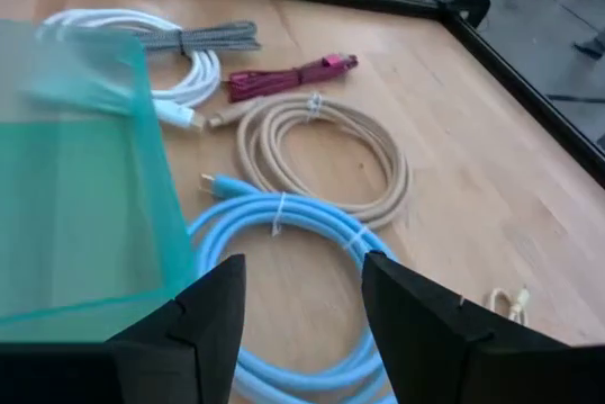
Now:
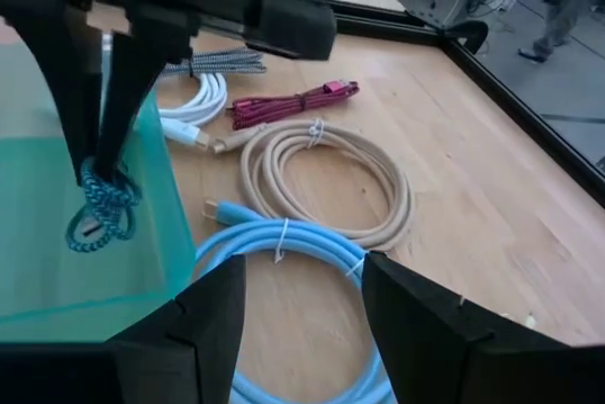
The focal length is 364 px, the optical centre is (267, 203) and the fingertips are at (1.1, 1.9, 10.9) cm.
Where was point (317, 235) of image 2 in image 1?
[315, 209]
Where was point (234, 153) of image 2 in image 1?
[230, 127]
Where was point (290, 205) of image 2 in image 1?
[288, 179]
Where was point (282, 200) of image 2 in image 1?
[280, 174]
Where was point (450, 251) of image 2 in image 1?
[446, 226]
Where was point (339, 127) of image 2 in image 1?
[337, 102]
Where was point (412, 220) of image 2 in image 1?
[410, 196]
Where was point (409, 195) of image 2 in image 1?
[407, 171]
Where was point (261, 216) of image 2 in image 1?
[257, 190]
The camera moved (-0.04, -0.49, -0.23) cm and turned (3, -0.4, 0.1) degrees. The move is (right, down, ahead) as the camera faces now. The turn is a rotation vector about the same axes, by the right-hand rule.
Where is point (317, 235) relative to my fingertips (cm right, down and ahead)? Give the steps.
Same point in image 1: (315, 209)
Lens distortion: small
With the camera's turn undone = (315, 209) rotated by (-3, 0.4, -0.1) degrees = (318, 228)
Disparity in y = 228 − 235 = -7 px, too small to triangulate
Depth ≈ 24.0 cm
Right of the camera = (x − centre x) × depth / focal length = (317 − 267) × 24.0 / 364 = 3.3 cm
Down from the camera = (y − centre y) × depth / focal length = (235 − 203) × 24.0 / 364 = 2.1 cm
Offset = (right, down, depth) − fingertips = (3.3, 2.1, 24.0) − (1.1, 1.9, 10.9) = (2.2, 0.2, 13.1) cm
Between the fingers? no
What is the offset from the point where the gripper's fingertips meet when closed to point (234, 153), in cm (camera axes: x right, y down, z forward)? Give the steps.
Same point in image 1: (230, 127)
Lens distortion: small
With the camera's turn undone = (230, 127) rotated by (-3, 0.4, -0.1) degrees = (233, 147)
Disparity in y = 147 − 153 = -6 px, too small to triangulate
Depth ≈ 31.0 cm
Right of the camera = (x − centre x) × depth / focal length = (234 − 267) × 31.0 / 364 = -2.8 cm
Down from the camera = (y − centre y) × depth / focal length = (153 − 203) × 31.0 / 364 = -4.3 cm
Offset = (right, down, depth) − fingertips = (-2.8, -4.3, 31.0) − (1.1, 1.9, 10.9) = (-3.9, -6.2, 20.1) cm
Between the fingers? no
